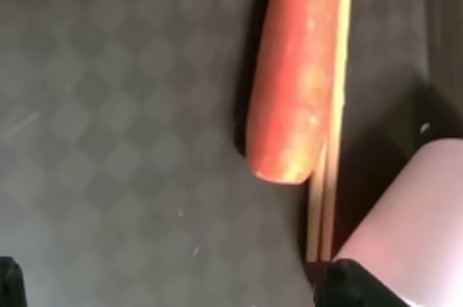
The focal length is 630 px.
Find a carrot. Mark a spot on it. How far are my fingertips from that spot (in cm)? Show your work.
Where the fingertips would meet: at (169, 292), depth ≈ 9.5 cm
Carrot: at (294, 78), depth ≈ 23.2 cm
Forward = object depth - fingertip depth = 23.2 - 9.5 = 13.7 cm
Right of the fingertips ≈ 4.4 cm
Down from the fingertips ≈ -3.0 cm
Total distance = √(forward² + right² + down²) = √(13.7² + 4.4² + (-3.0)²) = 14.7 cm
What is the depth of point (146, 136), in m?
0.226
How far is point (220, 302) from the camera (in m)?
0.246
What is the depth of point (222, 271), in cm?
24.6
